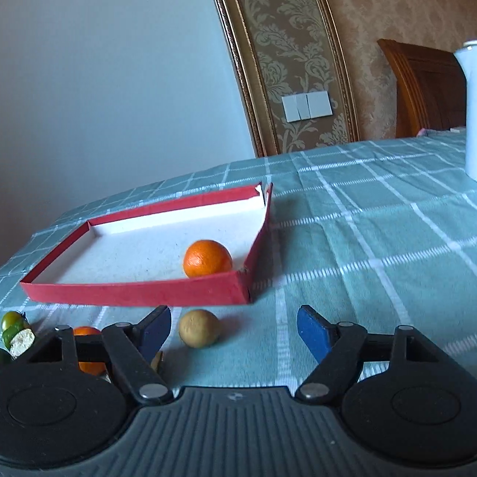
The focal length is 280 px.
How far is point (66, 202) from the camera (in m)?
0.874
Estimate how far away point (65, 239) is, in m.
0.392
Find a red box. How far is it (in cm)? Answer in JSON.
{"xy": [122, 259], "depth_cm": 34.1}
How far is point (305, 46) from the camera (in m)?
0.716
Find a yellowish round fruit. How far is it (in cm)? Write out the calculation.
Pixel: (199, 327)
Endpoints: (178, 328), (220, 328)
Apparent size = 220 − 178 = 42 px
True size ≈ 2.9 cm
Depth = focal length × true size / apparent size = 280 × 2.9 / 42 = 19.3 cm
